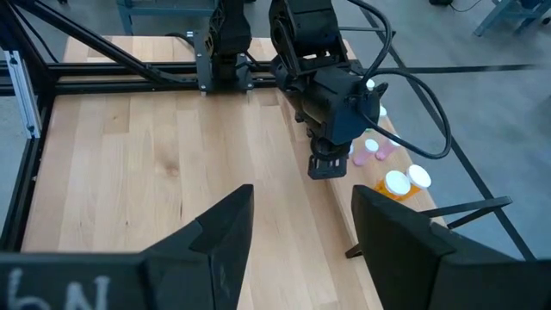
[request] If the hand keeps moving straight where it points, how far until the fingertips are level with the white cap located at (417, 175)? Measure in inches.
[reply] roughly 13.7 inches
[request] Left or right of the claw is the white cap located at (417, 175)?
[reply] right
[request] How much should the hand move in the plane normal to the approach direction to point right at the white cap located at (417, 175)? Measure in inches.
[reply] right by 9.5 inches / down by 6.0 inches
